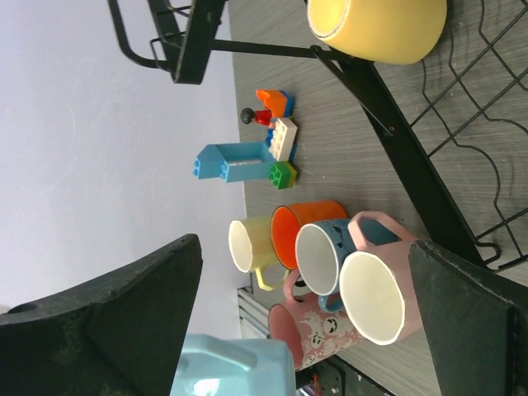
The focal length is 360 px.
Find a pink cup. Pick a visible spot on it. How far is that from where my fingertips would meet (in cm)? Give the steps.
Where the fingertips would meet: pixel (304, 245), depth ≈ 14.9 cm
Pink cup: pixel (378, 294), depth ≈ 33.4 cm
Forward = object depth - fingertip depth = 33.4 - 14.9 = 18.5 cm
Right of the fingertips ≈ 6.5 cm
Down from the fingertips ≈ 6.9 cm
Straight-line distance = sqrt(forward^2 + right^2 + down^2) = sqrt(18.5^2 + 6.5^2 + 6.9^2) = 20.8 cm
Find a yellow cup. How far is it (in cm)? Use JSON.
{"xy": [384, 30], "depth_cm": 28.9}
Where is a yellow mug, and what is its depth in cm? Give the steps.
Position in the image: (251, 249)
Edge pixels: (245, 218), (269, 290)
Size in the image = sqrt((269 - 245)^2 + (290 - 218)^2) = 76 px
Actual size ≈ 11.4 cm
Distance = focal length * actual size / size in the image = 360 * 11.4 / 76 = 54.0 cm
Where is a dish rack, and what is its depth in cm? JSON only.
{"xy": [186, 45], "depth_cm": 21.7}
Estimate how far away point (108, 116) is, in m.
0.691
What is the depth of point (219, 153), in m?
0.558
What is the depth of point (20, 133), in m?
0.615
